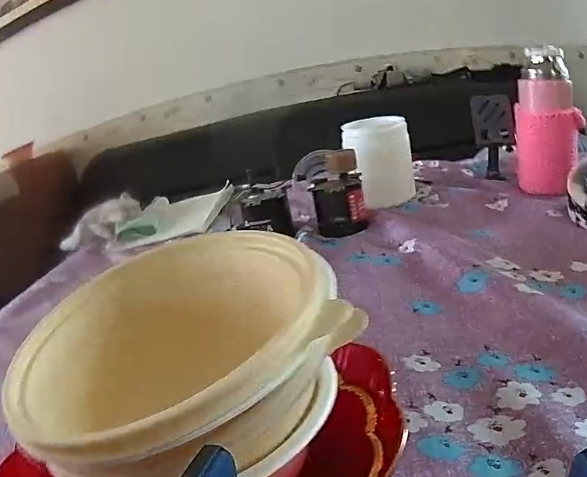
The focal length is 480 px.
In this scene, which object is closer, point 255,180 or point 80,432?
point 80,432

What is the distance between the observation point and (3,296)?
147.1 centimetres

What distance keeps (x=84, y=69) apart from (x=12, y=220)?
742mm

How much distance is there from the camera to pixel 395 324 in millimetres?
330

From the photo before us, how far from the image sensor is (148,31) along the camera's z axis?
1826 mm

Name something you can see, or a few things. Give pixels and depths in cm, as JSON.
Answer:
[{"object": "bowls", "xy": [175, 366], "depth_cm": 23.8}]

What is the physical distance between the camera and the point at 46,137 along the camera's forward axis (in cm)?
201.6

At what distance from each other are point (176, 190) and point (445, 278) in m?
1.50

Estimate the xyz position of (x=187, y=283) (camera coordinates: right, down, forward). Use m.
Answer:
(-0.057, 0.022, 0.249)

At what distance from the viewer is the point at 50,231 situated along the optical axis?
69.20 inches

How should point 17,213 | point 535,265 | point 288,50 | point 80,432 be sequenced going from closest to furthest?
1. point 80,432
2. point 535,265
3. point 17,213
4. point 288,50

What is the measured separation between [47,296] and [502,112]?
2.194 ft

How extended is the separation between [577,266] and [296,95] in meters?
1.62

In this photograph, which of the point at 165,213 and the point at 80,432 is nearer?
the point at 80,432

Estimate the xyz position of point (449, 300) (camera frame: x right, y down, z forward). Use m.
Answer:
(0.115, 0.045, 0.339)

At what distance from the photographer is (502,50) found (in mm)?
1657

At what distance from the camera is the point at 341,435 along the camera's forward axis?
20.4cm

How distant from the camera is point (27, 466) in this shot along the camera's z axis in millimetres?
202
